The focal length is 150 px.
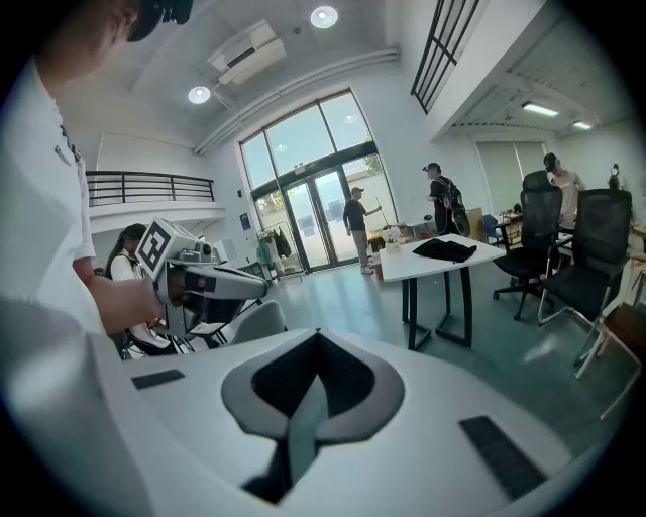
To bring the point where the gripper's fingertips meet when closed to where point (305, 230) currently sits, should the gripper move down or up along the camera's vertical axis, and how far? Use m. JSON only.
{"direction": "up", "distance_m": 0.638}

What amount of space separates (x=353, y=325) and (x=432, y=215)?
2837 millimetres

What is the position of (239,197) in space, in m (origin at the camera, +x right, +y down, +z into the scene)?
(-2.285, -1.571, 3.856)

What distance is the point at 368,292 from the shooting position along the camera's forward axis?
2.239 meters

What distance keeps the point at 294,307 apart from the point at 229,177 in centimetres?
408.5

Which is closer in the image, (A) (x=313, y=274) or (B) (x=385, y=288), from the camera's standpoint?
(B) (x=385, y=288)

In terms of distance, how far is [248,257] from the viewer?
414.4 cm

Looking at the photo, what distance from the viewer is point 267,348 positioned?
0.075m

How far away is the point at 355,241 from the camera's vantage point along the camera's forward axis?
3.046 m

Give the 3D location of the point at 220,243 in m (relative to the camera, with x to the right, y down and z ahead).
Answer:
(-2.917, -0.269, 3.960)

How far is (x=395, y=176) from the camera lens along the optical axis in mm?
2872

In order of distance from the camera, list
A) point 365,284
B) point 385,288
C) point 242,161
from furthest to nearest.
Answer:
1. point 242,161
2. point 365,284
3. point 385,288

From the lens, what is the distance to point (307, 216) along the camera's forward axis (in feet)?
12.583

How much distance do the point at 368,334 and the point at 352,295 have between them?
941 mm

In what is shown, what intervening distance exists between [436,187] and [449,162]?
139.0 cm

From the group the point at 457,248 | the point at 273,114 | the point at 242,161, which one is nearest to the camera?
the point at 457,248

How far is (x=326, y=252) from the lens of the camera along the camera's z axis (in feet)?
12.754

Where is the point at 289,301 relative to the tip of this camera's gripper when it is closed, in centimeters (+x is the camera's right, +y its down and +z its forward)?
(-58.4, 85.0, 263.1)

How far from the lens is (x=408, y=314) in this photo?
137.1cm

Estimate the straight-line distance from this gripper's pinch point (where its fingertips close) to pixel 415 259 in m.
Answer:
0.952

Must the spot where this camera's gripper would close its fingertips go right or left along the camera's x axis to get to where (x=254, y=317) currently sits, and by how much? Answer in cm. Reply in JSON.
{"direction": "left", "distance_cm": 33.9}

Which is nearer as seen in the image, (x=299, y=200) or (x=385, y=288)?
(x=385, y=288)

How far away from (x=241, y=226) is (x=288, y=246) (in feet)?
5.178

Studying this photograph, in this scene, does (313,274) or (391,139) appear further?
(313,274)

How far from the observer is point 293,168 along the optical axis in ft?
11.877

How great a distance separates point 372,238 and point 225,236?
13.782ft

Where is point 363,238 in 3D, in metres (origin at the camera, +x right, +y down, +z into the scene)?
(0.872, -0.290, 3.007)
